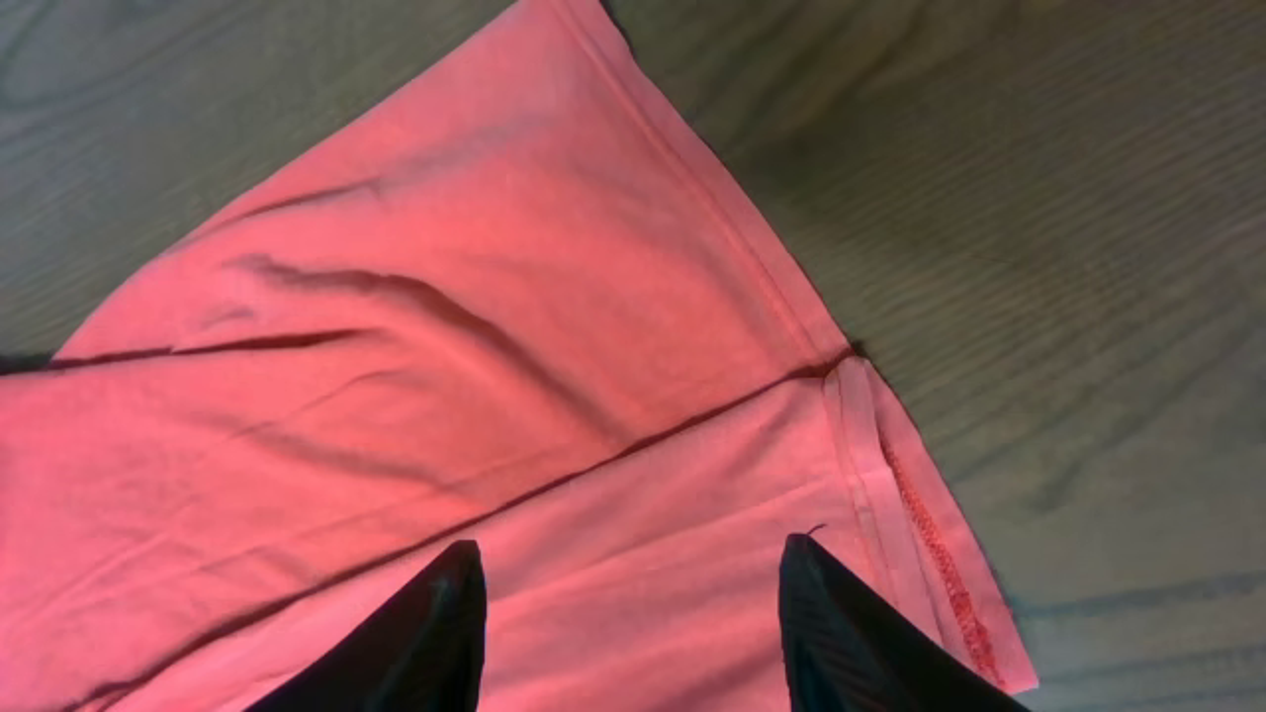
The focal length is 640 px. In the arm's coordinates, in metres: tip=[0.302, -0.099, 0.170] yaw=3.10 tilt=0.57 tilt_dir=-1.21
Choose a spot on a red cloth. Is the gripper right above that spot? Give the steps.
Red cloth: pixel (485, 339)
Spot straight below the gripper: (734, 474)
Gap right in the picture: about -0.114 m
Gap up in the picture: about 0.058 m
Picture right, in the arm's axes = (cos(yaw), sin(yaw)) = (cos(3.10), sin(3.10)) = (-0.999, 0.042)
Picture up, in the arm's axes = (-sin(yaw), cos(yaw)) = (-0.042, -0.999)
Move = gap right * picture right + gap up * picture up = -0.114 * (-0.999, 0.042) + 0.058 * (-0.042, -0.999) = (0.111, -0.063) m
Goal = tip + move = (0.302, -0.099) + (0.111, -0.063) = (0.413, -0.162) m
Distance to move = sqrt(0.111^2 + (-0.063)^2) = 0.128 m
Lined up (within 0.02 m)? 0.128 >= 0.02, so no
